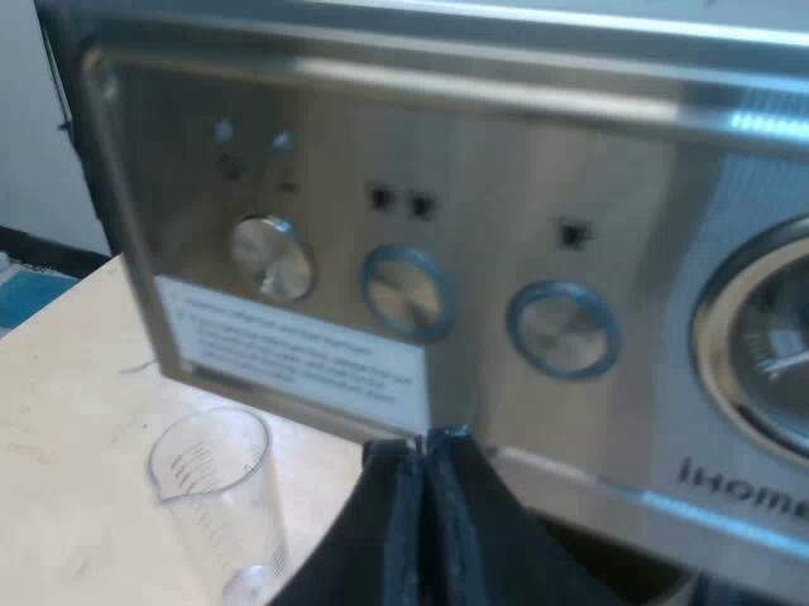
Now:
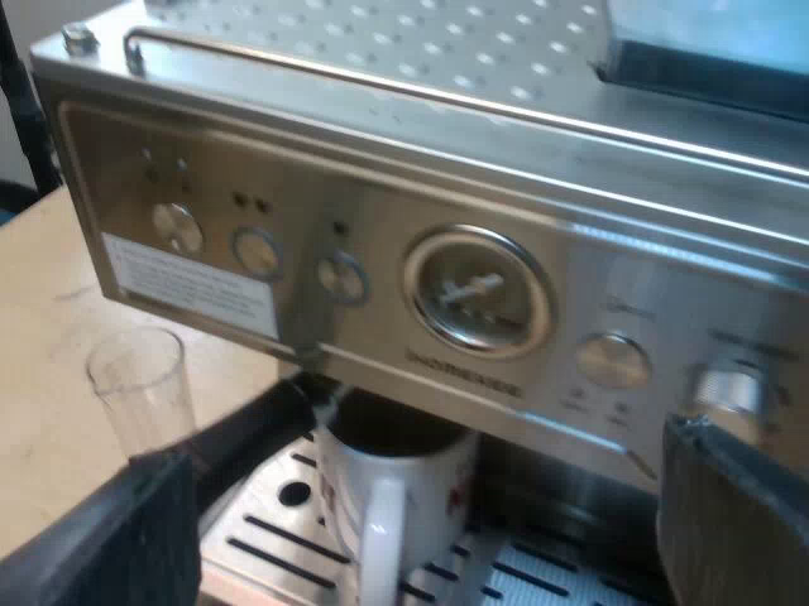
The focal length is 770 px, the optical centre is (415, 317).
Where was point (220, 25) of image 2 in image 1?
out of view
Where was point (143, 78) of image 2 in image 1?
out of view
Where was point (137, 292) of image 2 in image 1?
[208, 366]
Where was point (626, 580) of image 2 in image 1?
out of view
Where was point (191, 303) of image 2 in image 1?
[290, 381]
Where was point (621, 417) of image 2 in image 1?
out of view
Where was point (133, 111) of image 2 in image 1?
[198, 52]
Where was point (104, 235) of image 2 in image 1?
[159, 279]
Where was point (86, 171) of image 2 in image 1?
[128, 172]
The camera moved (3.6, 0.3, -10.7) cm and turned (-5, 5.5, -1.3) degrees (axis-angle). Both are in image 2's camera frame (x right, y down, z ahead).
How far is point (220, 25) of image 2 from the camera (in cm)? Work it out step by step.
In image 1: out of view, so can't triangulate
Depth ≈ 25.3 cm
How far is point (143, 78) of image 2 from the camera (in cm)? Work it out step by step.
In image 1: out of view, so can't triangulate
Depth ≈ 22.7 cm
